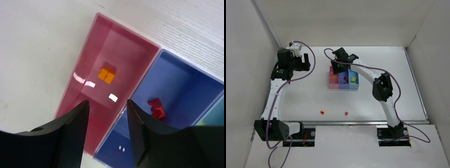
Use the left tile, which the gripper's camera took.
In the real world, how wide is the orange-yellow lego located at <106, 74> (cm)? It's about 2.2cm across.
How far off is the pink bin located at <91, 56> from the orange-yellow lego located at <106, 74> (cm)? Roughly 3.7cm in a straight line.
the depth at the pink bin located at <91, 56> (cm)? Approximately 18.9cm.
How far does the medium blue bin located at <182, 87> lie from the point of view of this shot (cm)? Close to 20.6cm.
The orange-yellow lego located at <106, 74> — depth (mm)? Its depth is about 209mm.
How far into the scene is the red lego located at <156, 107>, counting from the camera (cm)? It's about 19.3cm away.
